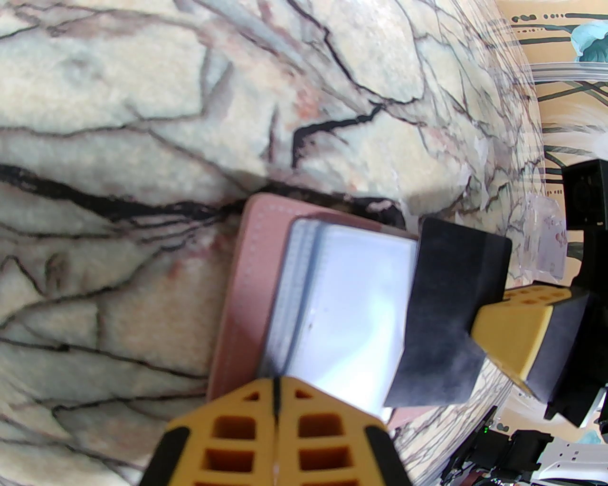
Estimate the depth separation of point x=495, y=418 relative to point x=441, y=93. [centimetres] Format: JSON
Answer: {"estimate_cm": 31.7}
If I'm looking through this camera, how far away is point x=418, y=211, in centimetres? Format: JSON
Answer: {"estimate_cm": 14.0}
Quick one: depth of point x=311, y=105, in centimetres? Format: JSON
Answer: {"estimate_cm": 9.9}
Tell me the distance from the viewpoint to point x=501, y=165. [centimetres] Format: JSON
Answer: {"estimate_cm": 22.9}
depth of point x=282, y=419
[centimetres] Format: JSON
Answer: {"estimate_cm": 6.5}
Along the viewing direction, how far away is point x=447, y=292, in centimetres? Format: JSON
Answer: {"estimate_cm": 11.8}
Estimate the true distance between point x=282, y=419 and point x=418, y=211. [centimetres] Format: JSON
Answer: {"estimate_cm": 11.4}
